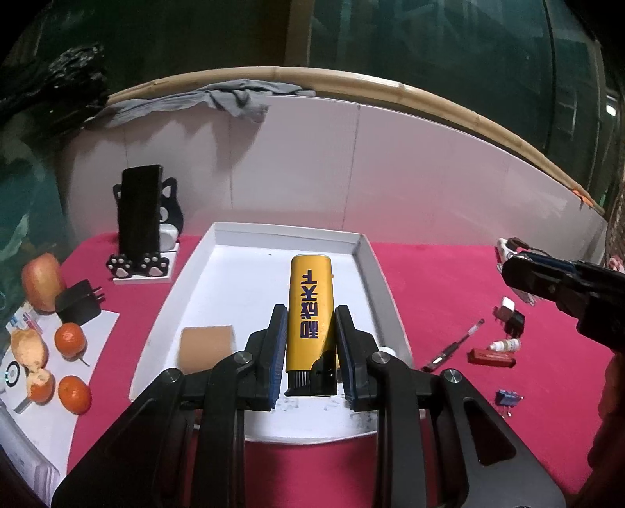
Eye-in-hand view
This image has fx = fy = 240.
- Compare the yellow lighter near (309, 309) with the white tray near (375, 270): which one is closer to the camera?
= yellow lighter
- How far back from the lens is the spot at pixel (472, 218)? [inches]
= 17.9
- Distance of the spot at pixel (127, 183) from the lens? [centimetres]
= 27.9
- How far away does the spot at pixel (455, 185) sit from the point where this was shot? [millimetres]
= 407
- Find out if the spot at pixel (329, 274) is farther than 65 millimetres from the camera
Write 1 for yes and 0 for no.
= 1
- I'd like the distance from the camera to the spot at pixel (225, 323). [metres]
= 0.262
